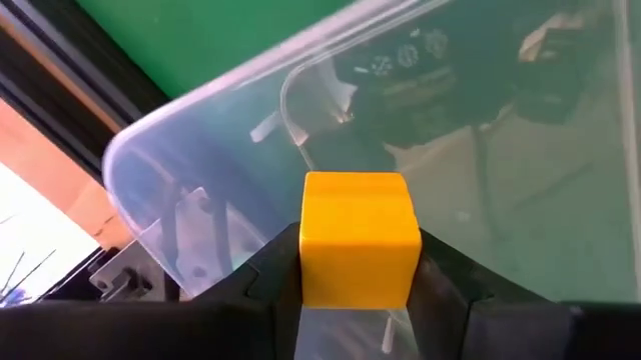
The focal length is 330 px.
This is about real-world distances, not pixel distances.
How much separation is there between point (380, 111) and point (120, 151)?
0.142 meters

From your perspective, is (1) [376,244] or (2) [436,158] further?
(2) [436,158]

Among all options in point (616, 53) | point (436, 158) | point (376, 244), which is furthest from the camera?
point (436, 158)

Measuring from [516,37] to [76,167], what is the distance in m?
0.260

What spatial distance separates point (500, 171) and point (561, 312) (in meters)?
0.104

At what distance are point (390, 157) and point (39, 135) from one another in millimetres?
218

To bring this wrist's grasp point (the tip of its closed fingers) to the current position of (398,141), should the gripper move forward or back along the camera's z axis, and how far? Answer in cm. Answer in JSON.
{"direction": "forward", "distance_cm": 3.1}

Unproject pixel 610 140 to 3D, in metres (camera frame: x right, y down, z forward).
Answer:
(0.103, -0.015, 0.115)

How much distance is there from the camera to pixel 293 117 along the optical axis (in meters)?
0.149

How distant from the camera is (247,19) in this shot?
13.1 centimetres

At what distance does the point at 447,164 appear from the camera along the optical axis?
5.47 inches

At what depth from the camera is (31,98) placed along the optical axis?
171mm

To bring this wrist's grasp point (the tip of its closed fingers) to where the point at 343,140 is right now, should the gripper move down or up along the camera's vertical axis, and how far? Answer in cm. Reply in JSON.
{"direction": "up", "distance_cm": 3.9}

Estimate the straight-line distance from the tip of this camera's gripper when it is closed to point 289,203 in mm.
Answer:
75

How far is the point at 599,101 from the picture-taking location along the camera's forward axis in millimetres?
109

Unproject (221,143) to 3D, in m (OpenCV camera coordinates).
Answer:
(-0.052, -0.020, 0.167)

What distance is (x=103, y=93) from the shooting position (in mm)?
161

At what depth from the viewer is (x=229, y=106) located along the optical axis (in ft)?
0.510

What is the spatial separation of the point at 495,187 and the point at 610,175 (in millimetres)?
39

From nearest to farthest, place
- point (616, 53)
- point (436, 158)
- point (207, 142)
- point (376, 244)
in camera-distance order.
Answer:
point (376, 244) < point (616, 53) < point (436, 158) < point (207, 142)

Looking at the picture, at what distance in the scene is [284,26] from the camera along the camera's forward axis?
12.8 cm

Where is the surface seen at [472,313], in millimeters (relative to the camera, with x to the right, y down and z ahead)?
(28, 24, 60)

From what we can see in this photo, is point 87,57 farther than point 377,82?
Yes

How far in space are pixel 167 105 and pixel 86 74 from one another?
4.0cm

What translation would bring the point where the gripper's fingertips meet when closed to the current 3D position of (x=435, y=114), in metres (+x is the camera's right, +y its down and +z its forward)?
(0.035, -0.047, 0.020)

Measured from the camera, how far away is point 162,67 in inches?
6.21

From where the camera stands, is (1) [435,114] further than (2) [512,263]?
No
